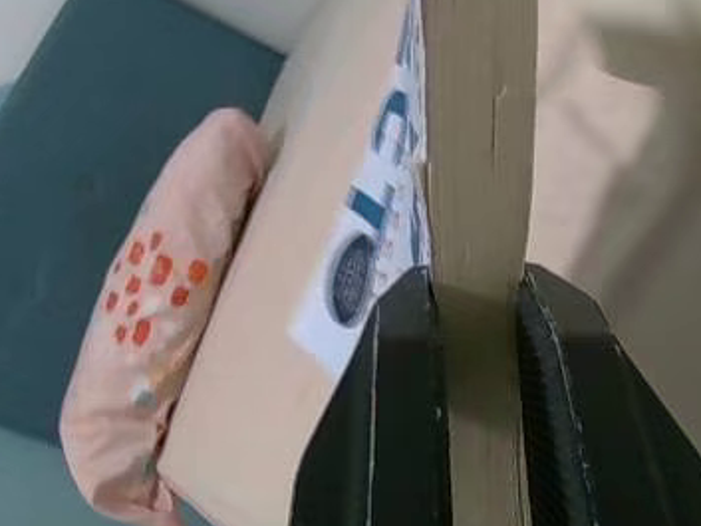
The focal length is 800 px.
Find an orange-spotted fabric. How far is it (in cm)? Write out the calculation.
Pixel: (165, 272)
Opposite edges: (110, 514), (205, 120)
Apparent size = sqrt((205 - 110)**2 + (514 - 120)**2) = 405 px
True size ~ 57.4 cm
Depth = focal length * true size / apparent size = 800 * 57.4 / 405 = 113.4 cm
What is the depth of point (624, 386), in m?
0.077
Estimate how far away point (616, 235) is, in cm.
27.7
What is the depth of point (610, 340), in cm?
8.5
